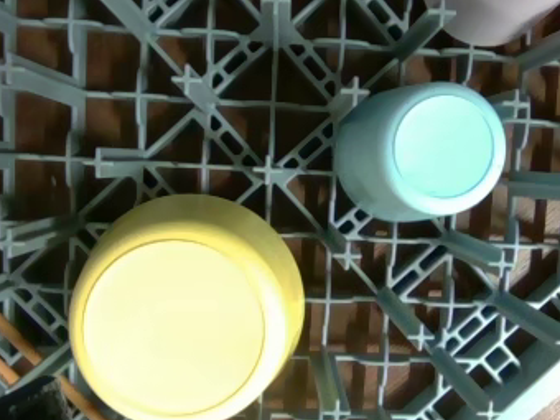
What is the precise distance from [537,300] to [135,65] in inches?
11.22

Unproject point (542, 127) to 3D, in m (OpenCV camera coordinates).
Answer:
(0.161, -0.051, 0.316)

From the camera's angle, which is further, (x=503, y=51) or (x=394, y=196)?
(x=503, y=51)

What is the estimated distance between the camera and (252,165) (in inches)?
12.69

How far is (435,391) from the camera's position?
0.33m

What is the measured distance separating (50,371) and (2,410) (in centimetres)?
24.1

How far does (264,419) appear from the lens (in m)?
0.32

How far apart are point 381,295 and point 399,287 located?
0.02 meters

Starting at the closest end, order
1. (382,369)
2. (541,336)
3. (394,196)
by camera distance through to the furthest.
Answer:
(394,196) → (541,336) → (382,369)

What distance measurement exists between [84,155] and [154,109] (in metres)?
0.05

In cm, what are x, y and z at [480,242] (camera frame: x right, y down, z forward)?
(11.3, 1.8, 29.2)

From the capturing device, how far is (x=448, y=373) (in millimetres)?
299

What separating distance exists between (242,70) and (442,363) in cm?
20.8

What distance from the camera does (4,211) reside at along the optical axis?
31.8 centimetres

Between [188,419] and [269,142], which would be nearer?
[188,419]

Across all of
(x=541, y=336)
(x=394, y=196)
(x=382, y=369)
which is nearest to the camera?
(x=394, y=196)

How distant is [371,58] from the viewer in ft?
1.04

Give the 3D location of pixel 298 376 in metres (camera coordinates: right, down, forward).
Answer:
(0.013, 0.105, 0.337)

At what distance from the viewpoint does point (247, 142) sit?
1.058 ft

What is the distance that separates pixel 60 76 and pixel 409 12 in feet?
0.67

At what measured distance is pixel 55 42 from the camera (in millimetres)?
322

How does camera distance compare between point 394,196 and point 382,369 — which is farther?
point 382,369

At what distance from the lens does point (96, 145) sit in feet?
1.07
